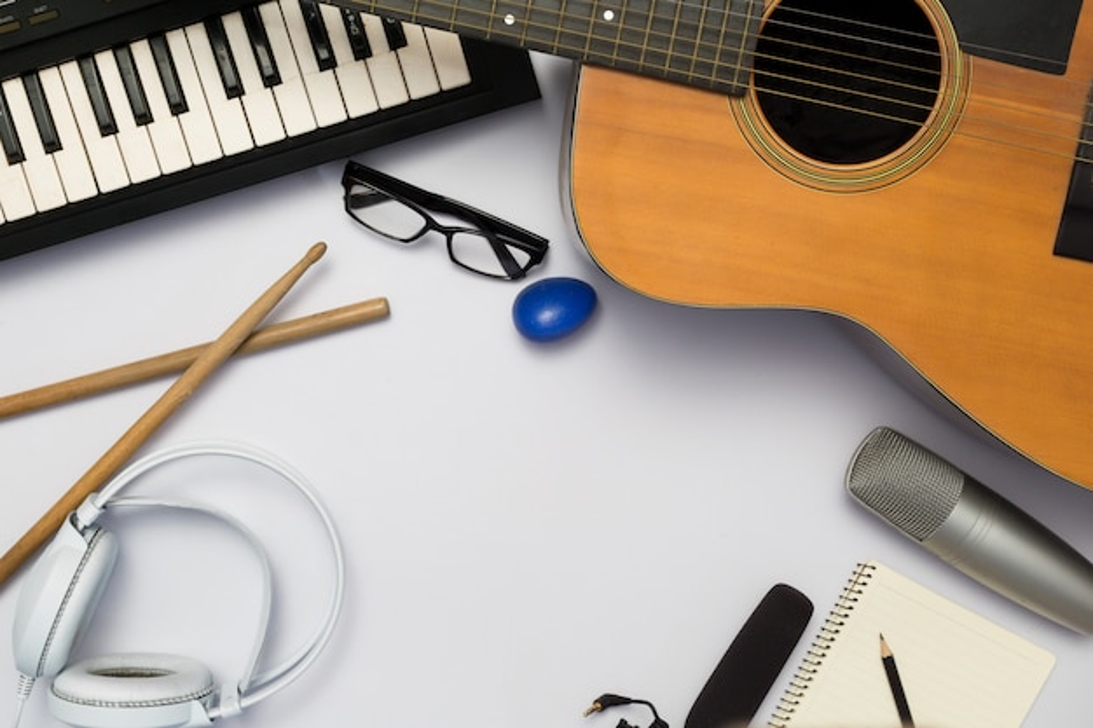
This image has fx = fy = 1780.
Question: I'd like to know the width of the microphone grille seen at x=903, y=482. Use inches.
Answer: 2.0

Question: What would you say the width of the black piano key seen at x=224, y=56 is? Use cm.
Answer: 1.1

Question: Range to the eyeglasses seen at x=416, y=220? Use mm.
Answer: 1158

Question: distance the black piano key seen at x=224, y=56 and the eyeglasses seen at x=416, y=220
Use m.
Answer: 0.162

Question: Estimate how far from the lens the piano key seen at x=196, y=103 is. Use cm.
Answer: 109.1

